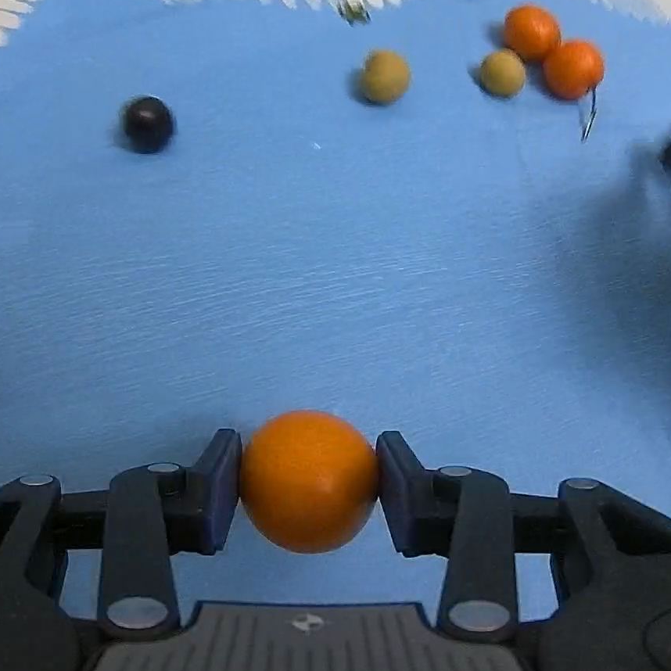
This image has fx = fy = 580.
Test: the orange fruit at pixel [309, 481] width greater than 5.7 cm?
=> No
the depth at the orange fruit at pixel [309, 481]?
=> 12.2 cm
